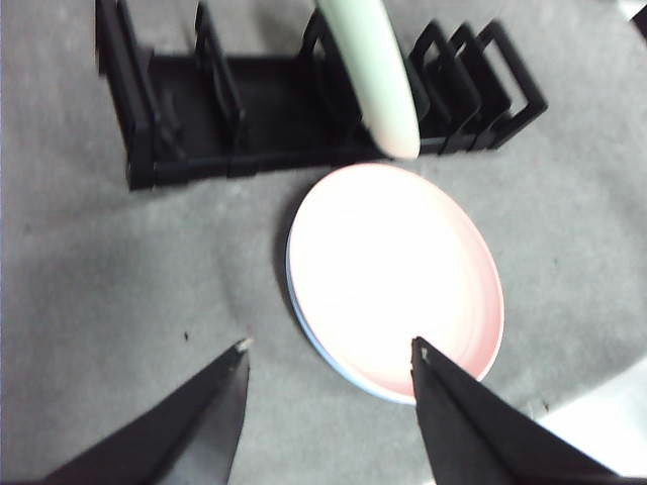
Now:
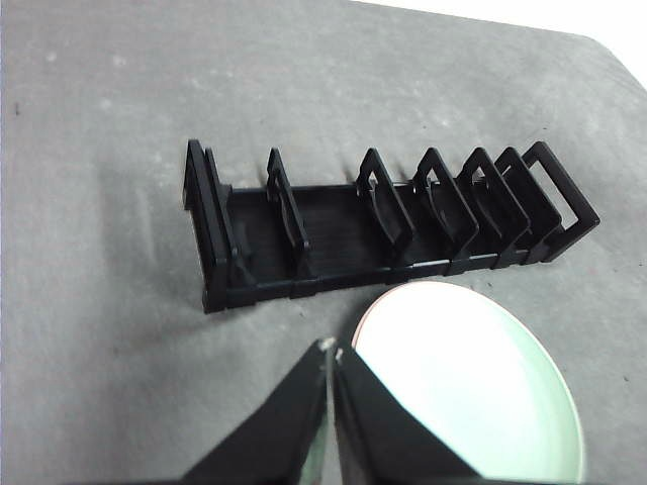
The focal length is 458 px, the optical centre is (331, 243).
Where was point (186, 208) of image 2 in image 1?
[100, 72]
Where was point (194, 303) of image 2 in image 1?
[117, 179]
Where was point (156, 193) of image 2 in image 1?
[63, 54]
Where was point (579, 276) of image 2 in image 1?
[522, 165]
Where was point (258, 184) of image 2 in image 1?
[186, 50]
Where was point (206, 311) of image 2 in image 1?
[131, 188]
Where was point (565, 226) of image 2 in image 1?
[513, 112]
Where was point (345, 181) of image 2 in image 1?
[287, 53]
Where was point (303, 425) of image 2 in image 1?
on the gripper
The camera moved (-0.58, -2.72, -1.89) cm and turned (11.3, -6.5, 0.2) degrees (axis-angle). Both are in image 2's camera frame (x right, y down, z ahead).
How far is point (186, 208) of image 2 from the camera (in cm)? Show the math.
In image 1: (100, 72)
Lens distortion: small
Without the rotation = (100, 72) rotated by (-11.3, 6.5, -0.2) degrees = (171, 175)
Shift in y = 175 − 208 = -33 px
Pixels from centre = 175 − 243 = -68 px
Depth = (focal length × move down − pixels from centre × move ahead) ÷ shift = (458 × (-2.72) − (-68) × (-1.89)) ÷ (-33) = (-1245.76 − 128.52) ÷ (-33) = -1374.28 ÷ (-33) = 41.6 cm
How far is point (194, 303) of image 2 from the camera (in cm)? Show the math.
In image 1: (117, 179)
Lens distortion: small
Without the rotation = (117, 179) rotated by (-11.3, 6.5, -0.2) degrees = (179, 271)
Shift in y = 271 − 303 = -32 px
Pixels from centre = 271 − 243 = 28 px
Depth = (focal length × move down − pixels from centre × move ahead) ÷ shift = (458 × (-2.72) − 28 × (-1.89)) ÷ (-32) = (-1245.76 − (-52.92)) ÷ (-32) = -1192.84 ÷ (-32) = 37.3 cm
